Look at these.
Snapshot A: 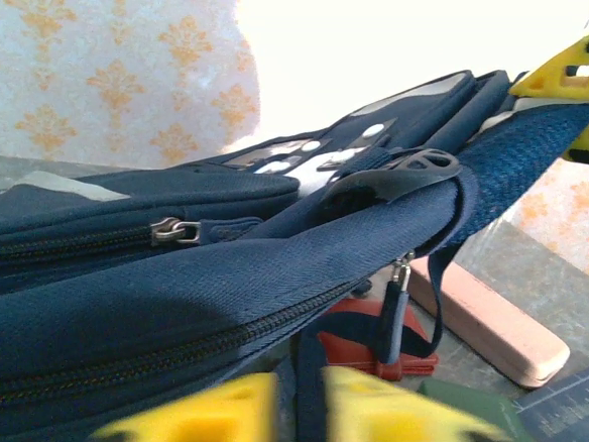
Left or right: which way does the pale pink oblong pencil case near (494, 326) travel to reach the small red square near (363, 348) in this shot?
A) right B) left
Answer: B) left
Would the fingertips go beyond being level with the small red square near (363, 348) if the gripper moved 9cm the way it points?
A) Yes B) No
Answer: B) No
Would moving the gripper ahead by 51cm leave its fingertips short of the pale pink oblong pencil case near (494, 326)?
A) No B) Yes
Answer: A) No
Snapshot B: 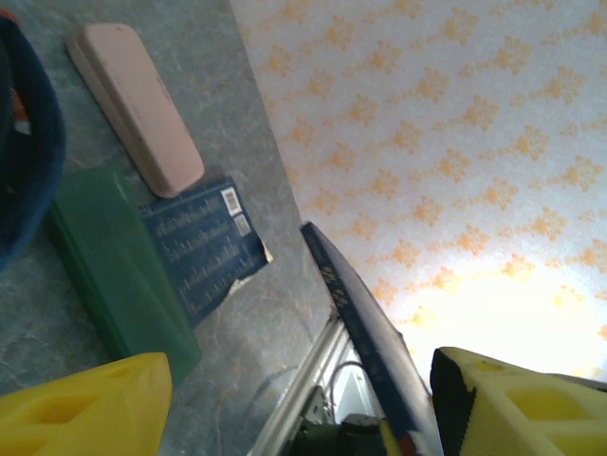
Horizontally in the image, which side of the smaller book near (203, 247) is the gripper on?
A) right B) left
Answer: A) right
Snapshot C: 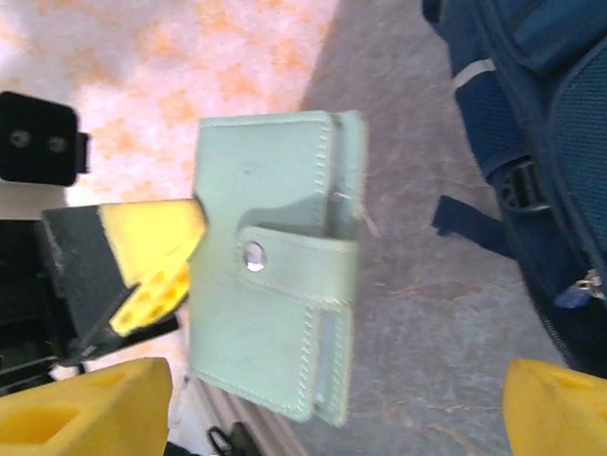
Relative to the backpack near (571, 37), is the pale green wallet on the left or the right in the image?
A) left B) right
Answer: A) left
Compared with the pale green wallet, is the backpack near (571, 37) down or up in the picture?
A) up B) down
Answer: A) up
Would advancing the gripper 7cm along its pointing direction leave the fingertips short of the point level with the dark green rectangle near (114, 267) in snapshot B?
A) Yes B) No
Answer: A) Yes
